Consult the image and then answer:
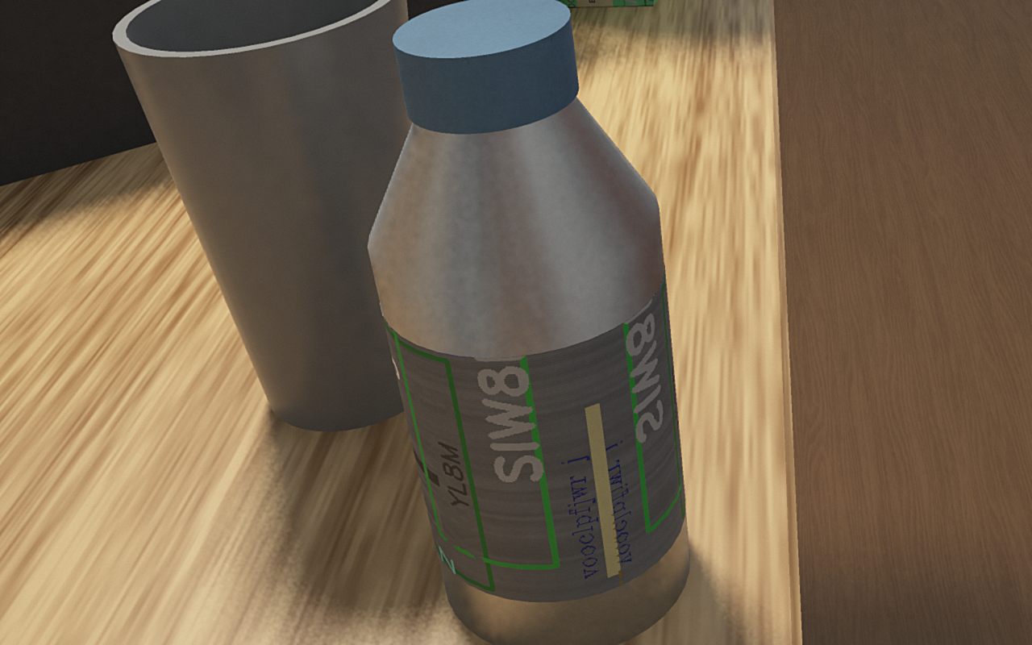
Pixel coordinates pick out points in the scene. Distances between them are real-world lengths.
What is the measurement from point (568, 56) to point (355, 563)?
0.132 m

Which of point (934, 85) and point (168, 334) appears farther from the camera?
point (934, 85)

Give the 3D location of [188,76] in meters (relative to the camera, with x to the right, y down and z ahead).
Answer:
(-0.070, -0.053, 0.266)

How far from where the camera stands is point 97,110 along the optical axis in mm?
507

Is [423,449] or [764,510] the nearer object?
[423,449]

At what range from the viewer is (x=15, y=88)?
490 mm

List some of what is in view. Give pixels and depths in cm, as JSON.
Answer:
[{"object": "bottle", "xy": [530, 335], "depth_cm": 20.9}]

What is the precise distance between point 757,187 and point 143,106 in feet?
0.677

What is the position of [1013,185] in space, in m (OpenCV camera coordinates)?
(0.905, -0.250, 2.275)

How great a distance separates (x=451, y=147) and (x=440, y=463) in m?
0.061

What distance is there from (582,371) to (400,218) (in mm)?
41

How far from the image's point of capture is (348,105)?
0.908 feet

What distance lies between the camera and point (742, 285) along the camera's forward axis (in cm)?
35.9

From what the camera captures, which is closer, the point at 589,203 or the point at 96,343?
the point at 589,203

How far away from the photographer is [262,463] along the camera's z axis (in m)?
0.318

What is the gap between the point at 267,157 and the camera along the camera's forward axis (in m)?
0.276

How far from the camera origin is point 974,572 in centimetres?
148.0

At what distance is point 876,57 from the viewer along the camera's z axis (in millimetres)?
2882
